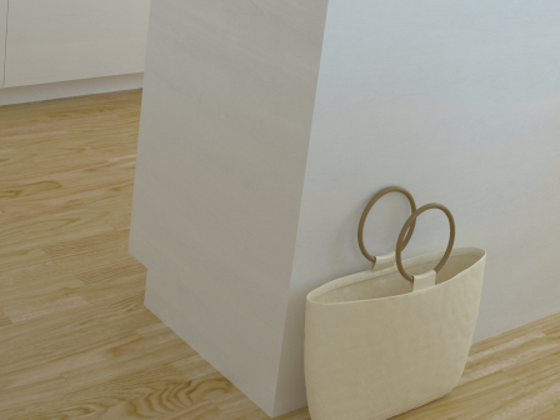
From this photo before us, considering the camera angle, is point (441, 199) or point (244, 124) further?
point (441, 199)

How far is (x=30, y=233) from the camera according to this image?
9.89 ft

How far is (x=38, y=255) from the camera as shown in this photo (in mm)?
2910

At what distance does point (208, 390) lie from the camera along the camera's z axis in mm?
2464

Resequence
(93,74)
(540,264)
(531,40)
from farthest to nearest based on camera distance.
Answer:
1. (93,74)
2. (540,264)
3. (531,40)

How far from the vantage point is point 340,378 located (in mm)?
2276

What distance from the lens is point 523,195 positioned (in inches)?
105

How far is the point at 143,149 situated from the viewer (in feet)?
8.65

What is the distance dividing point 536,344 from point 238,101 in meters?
1.04

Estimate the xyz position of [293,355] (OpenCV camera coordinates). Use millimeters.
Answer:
(27, 297, 2366)

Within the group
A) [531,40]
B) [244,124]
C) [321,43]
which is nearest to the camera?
[321,43]

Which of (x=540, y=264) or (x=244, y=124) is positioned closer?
(x=244, y=124)

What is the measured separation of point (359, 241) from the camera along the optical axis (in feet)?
7.64

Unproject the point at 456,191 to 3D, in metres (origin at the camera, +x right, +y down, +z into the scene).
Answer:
(0.40, -0.04, 2.50)

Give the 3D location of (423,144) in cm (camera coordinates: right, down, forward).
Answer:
(30, -14, 237)

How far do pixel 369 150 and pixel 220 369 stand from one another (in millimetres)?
622

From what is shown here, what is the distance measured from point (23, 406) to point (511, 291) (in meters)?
1.21

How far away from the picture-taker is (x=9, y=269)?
9.27 feet

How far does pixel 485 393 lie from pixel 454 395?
78 mm

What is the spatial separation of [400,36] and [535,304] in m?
1.00

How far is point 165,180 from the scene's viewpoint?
258 cm

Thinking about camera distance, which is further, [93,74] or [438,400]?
[93,74]

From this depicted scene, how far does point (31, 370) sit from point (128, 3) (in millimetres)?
1801
